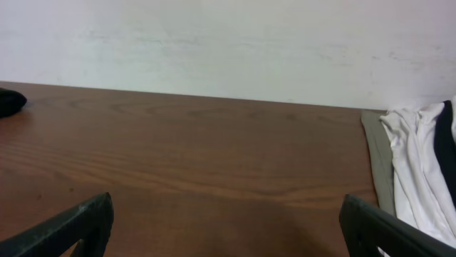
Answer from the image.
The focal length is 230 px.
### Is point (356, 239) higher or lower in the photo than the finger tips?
Lower.

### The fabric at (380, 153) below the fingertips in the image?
No.

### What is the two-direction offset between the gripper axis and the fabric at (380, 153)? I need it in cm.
Right by 27.6 centimeters, down by 14.2 centimeters.

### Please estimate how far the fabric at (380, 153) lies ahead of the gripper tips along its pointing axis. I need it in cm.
About 28.6 centimeters.

